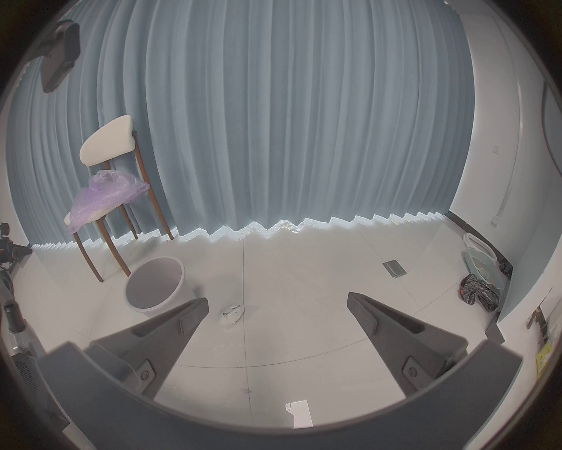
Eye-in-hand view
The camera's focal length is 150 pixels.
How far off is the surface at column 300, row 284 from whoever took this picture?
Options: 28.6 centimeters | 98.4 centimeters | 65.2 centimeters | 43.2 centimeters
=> 65.2 centimeters
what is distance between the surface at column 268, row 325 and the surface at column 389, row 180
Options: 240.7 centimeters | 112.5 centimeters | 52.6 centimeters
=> 112.5 centimeters
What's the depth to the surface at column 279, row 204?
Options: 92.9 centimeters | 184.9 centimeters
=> 92.9 centimeters
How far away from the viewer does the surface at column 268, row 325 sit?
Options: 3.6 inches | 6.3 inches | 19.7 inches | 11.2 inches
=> 19.7 inches
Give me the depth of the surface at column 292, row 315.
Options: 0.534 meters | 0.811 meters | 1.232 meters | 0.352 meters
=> 0.534 meters
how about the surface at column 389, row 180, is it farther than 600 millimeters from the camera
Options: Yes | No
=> Yes
